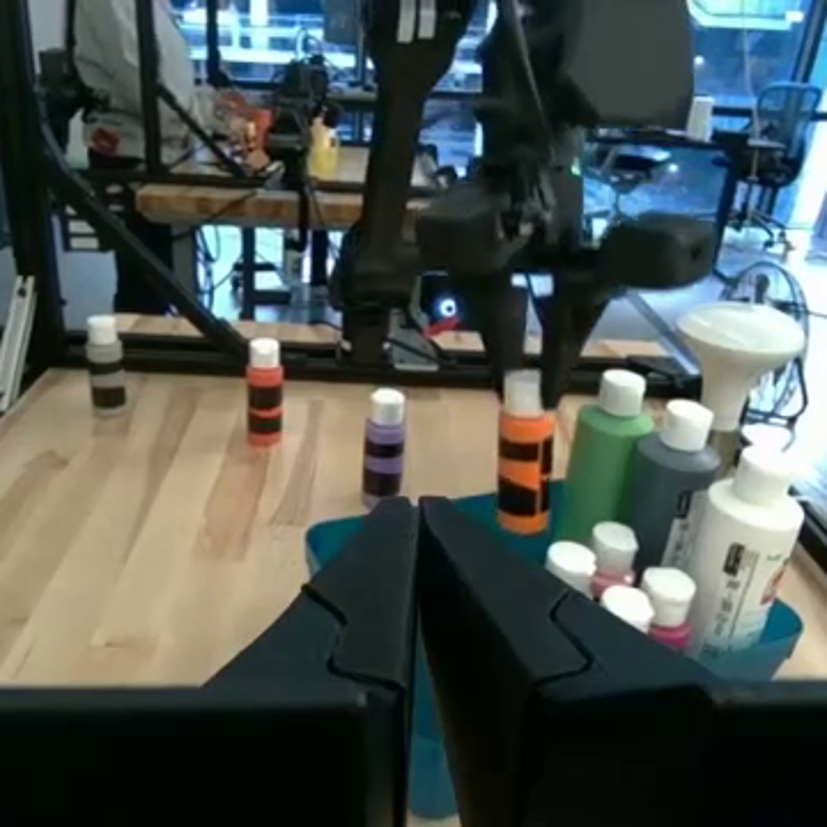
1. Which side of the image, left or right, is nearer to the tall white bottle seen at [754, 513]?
right
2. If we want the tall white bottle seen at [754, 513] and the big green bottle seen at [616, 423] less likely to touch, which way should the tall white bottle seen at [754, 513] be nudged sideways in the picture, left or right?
right
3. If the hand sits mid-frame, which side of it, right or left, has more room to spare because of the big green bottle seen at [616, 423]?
left
